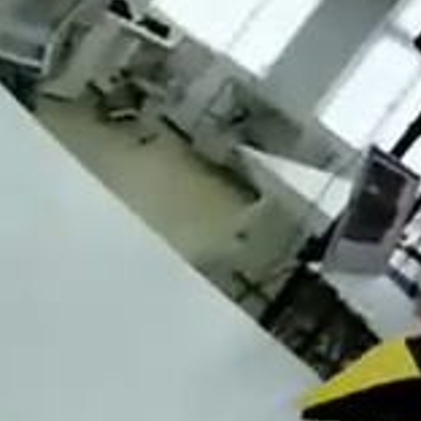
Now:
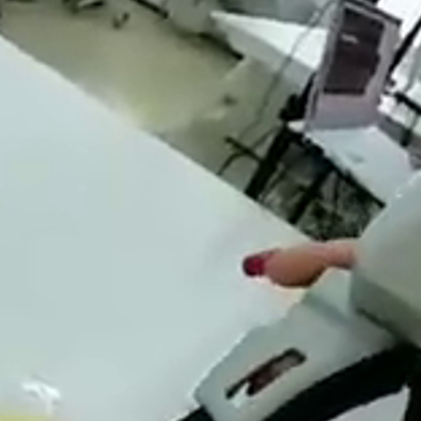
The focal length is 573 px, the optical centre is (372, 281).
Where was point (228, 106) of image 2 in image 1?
[240, 242]
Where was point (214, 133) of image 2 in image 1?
[224, 267]
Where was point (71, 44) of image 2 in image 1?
[99, 153]
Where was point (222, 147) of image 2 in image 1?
[232, 281]
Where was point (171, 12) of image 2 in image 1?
[196, 139]
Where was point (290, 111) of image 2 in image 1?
[308, 252]
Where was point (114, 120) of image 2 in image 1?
[146, 233]
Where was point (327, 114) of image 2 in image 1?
[345, 259]
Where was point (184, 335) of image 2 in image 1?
out of view
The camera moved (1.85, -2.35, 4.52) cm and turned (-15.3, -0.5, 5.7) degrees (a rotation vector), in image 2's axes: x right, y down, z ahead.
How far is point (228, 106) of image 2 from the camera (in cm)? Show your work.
Match in image 1: (240, 242)
Lens distortion: too large to triangulate
Estimated depth ≈ 343.4 cm
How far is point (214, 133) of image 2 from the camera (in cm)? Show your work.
Match in image 1: (224, 267)
Lens distortion: too large to triangulate
Estimated depth ≈ 316.6 cm
